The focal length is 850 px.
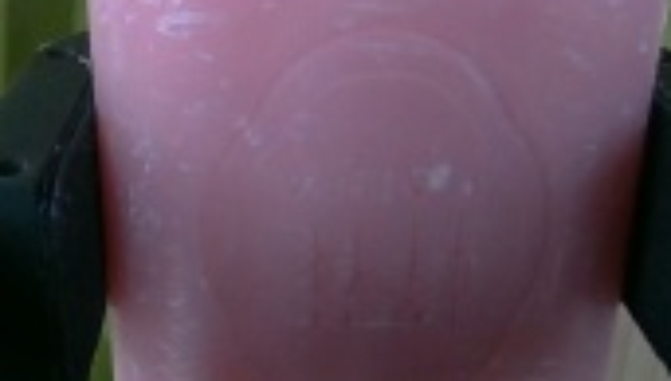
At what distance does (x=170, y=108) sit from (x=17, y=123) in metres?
0.02

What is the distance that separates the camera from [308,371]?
3.10 inches

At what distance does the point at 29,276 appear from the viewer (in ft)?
0.23

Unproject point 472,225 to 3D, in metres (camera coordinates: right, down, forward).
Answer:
(0.011, 0.003, 0.073)

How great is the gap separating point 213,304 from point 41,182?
1.8 centimetres

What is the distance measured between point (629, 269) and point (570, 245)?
0.042 feet

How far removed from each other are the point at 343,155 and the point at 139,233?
1.9 cm

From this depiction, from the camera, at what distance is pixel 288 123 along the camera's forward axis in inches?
2.67

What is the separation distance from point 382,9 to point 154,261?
0.03 meters

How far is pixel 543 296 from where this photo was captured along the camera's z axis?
0.257 feet

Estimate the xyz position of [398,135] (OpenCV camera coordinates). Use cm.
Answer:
(0.5, -0.5, 6.9)

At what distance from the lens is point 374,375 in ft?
0.26

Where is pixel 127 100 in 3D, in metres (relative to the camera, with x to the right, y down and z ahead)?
(-0.017, -0.007, 0.068)

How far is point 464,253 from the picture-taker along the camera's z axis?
0.07 m

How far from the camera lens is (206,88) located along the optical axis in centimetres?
6.6

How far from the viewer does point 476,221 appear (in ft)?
0.24

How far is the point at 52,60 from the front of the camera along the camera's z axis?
0.294 feet
